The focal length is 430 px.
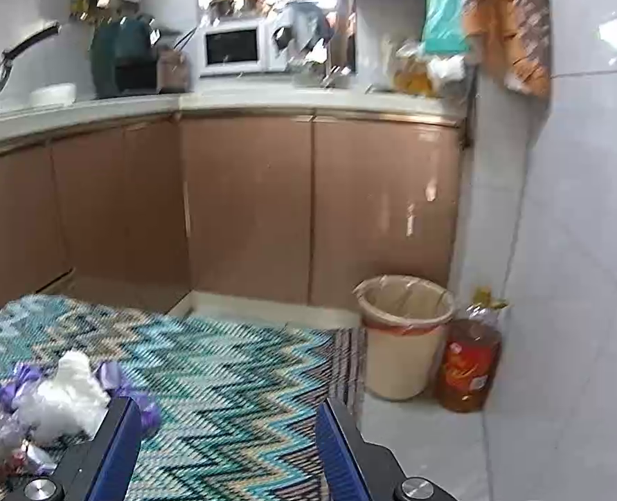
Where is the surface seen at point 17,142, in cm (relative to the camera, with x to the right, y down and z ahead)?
(-56.7, -23.7, 69.2)

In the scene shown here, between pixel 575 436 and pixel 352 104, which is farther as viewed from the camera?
pixel 352 104

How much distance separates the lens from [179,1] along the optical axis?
1.731m

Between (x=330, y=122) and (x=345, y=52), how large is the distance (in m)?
0.650

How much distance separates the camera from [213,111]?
132.4cm

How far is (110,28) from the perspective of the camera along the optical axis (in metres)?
1.264

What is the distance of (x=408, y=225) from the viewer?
1.323 m

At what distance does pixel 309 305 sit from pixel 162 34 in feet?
4.160

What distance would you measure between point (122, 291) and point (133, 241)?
0.503ft

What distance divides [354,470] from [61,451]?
1.313ft

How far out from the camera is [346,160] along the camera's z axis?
129.7 centimetres

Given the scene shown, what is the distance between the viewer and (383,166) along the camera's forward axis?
50.28 inches

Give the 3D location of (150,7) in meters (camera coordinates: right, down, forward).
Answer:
(-0.703, -1.225, 1.745)

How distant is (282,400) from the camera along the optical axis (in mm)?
460

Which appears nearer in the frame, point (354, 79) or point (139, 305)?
point (139, 305)

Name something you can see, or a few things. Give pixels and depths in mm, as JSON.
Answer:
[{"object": "oil bottle", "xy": [468, 365], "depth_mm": 1073}, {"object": "beige bin", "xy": [406, 334], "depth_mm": 1055}]

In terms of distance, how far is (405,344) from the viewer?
42.24 inches

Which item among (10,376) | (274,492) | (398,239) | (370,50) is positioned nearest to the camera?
(274,492)
